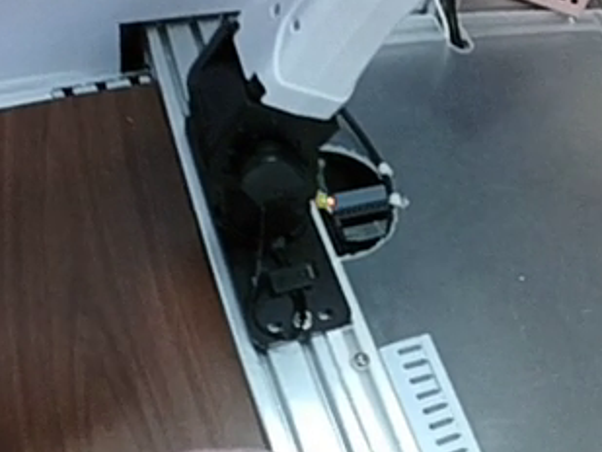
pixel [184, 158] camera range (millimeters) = 491
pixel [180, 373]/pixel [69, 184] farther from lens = pixel [69, 184]
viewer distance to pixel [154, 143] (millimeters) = 496
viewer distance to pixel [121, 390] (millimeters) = 390
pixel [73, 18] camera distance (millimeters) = 521
